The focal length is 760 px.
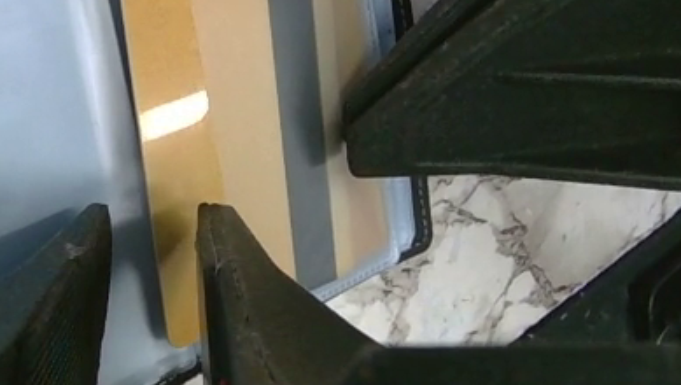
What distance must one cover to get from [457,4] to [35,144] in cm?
9.2

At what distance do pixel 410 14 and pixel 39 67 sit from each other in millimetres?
104

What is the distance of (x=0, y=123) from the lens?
12.2cm

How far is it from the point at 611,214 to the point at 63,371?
27.1 centimetres

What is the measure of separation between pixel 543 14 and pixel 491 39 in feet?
0.034

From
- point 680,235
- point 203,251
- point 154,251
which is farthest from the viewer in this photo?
point 680,235

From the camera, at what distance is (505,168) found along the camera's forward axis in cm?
17.3

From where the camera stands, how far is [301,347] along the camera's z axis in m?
0.080

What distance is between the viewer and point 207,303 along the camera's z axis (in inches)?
4.46

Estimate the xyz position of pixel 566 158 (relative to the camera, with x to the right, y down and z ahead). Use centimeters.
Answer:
(4.7, -0.8, 17.3)

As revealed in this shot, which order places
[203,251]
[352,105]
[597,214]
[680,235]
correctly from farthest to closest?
1. [680,235]
2. [597,214]
3. [352,105]
4. [203,251]

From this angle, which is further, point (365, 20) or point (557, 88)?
point (365, 20)

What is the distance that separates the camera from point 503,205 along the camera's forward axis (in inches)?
10.44

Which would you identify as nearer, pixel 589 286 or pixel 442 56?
pixel 442 56

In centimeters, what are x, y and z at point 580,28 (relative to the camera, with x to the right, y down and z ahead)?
(4.6, -3.2, 15.6)

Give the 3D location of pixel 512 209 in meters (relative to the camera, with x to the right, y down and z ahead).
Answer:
(0.055, 0.005, 0.269)

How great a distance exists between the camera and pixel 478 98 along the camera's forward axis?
16.4 centimetres

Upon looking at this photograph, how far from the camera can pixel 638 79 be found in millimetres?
159

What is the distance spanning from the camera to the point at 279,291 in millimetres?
99

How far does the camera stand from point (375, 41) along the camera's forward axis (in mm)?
190

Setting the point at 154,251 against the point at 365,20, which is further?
the point at 365,20

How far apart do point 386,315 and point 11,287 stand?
0.477 feet

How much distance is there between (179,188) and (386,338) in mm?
96
